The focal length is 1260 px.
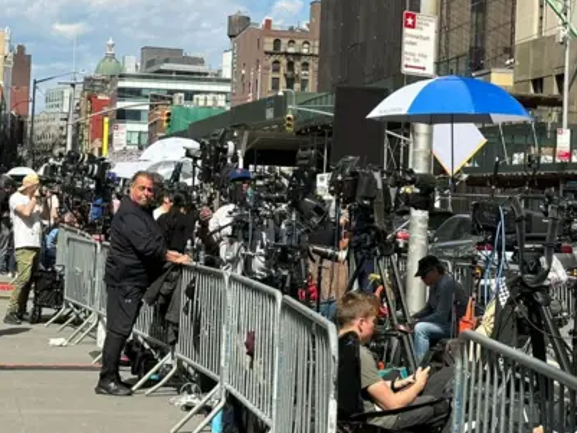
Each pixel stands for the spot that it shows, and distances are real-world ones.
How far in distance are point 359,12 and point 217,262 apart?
48.4 meters

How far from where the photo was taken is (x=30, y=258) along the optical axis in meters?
15.2

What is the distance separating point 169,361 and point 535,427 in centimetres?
657

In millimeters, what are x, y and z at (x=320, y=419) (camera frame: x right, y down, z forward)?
(158, 1013, 6312)

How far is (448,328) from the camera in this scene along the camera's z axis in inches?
450

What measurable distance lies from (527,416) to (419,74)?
8039 mm

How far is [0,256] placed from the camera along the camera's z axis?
2349 cm

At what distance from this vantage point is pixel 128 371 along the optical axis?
12.2m

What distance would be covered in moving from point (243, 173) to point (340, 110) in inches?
61.1

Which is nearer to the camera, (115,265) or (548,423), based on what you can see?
(548,423)

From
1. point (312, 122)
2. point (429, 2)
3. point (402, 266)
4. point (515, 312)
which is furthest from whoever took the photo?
point (312, 122)

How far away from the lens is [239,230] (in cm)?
1322

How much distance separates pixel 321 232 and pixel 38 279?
3.89m

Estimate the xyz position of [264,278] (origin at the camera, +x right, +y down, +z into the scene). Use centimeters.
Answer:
(-22, 56, 1153)

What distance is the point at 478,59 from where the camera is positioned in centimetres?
5210

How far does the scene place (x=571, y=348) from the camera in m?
8.28

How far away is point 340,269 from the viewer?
15.0 metres

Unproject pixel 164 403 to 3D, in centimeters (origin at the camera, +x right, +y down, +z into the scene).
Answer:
(-101, 152, 1035)

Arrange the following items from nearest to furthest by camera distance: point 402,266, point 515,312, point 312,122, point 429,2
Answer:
point 515,312
point 429,2
point 402,266
point 312,122

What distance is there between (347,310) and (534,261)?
183cm

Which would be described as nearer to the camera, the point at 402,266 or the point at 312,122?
the point at 402,266

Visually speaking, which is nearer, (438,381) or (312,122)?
(438,381)

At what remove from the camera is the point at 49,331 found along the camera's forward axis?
15175 millimetres
